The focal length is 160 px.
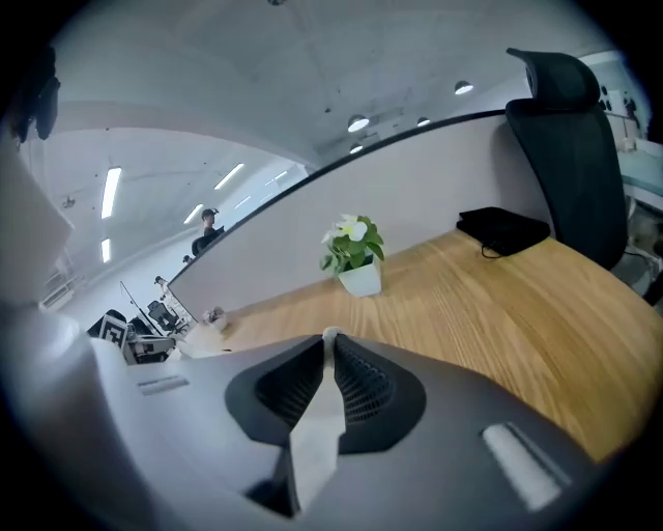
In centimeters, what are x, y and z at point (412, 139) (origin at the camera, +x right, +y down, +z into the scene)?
(16.8, -24.6, 25.5)

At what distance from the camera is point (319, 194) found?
1.080 ft

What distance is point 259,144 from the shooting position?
1928mm

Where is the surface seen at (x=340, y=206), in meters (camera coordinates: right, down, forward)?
(0.020, -0.115, 0.336)

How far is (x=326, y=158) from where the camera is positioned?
17.018ft

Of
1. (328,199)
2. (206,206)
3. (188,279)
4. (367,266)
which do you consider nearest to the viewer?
(367,266)

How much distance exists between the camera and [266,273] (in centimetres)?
43.8

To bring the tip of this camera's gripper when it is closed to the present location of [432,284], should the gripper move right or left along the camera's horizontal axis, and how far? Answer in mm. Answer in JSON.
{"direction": "right", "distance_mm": 171}

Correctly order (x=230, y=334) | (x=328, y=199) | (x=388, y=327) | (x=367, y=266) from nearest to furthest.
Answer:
(x=388, y=327) < (x=367, y=266) < (x=328, y=199) < (x=230, y=334)

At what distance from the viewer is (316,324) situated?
279 millimetres

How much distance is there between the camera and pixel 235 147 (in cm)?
352.7

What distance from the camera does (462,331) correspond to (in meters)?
0.14

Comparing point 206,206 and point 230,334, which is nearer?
point 230,334

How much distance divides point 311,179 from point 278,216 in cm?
11.7

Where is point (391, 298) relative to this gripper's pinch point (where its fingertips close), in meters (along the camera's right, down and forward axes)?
(0.107, 0.012, 0.142)

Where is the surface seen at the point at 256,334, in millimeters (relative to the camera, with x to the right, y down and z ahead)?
(-177, 179, 332)

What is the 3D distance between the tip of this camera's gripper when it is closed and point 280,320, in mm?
276

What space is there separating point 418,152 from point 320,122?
4882mm

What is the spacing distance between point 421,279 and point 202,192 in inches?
243.82

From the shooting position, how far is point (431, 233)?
33.4cm

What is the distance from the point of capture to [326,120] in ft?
11.68

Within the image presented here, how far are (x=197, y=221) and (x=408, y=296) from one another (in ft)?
22.54

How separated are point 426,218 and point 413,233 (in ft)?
0.15

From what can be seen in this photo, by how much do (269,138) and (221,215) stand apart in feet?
13.97

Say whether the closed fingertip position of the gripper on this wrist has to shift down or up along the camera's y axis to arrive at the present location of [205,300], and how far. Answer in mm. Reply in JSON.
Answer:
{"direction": "down", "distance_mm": 119}

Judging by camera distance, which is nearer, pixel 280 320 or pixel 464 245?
pixel 464 245

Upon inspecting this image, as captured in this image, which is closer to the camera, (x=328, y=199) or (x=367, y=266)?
(x=367, y=266)
